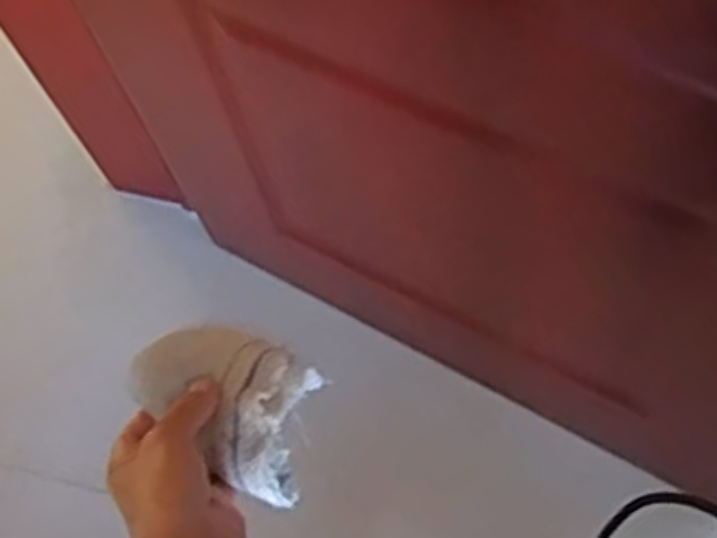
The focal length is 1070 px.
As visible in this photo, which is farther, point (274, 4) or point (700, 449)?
point (700, 449)

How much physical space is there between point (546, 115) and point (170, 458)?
0.437 metres

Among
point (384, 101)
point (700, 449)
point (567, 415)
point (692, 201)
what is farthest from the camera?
point (567, 415)

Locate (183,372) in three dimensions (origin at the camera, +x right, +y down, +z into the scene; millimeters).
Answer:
(-97, 57, 586)

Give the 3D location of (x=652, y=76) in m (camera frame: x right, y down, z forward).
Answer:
(0.189, -0.123, 0.694)

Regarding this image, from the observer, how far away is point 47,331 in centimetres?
206.0

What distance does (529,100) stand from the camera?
0.807 m

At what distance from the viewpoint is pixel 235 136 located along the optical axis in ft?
3.822

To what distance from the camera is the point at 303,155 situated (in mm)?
1101

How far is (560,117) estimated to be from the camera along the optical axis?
80.6cm

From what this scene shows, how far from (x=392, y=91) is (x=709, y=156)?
280 millimetres

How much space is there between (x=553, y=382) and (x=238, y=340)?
73.2cm

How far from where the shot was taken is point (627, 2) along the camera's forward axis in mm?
653

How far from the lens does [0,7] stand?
4.162 feet

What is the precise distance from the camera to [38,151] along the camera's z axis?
2.147 meters

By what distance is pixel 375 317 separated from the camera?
56.65 inches

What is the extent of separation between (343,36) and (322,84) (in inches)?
3.63

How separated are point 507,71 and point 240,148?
462 mm

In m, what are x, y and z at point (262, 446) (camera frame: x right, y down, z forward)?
(-0.052, 0.096, 0.571)

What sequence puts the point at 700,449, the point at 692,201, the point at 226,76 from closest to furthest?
the point at 692,201 < the point at 226,76 < the point at 700,449

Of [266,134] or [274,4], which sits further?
[266,134]

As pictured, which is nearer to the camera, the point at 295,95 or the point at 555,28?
the point at 555,28

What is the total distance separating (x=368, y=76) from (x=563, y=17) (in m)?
0.229
